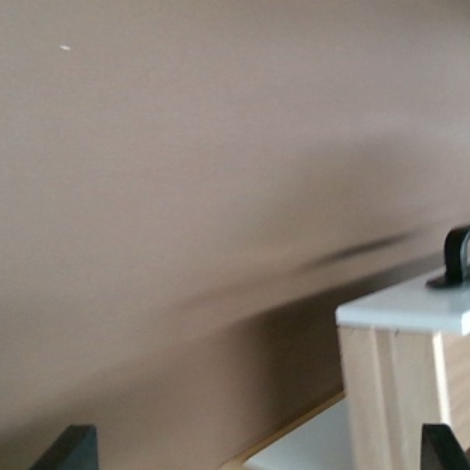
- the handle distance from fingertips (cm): 22.6
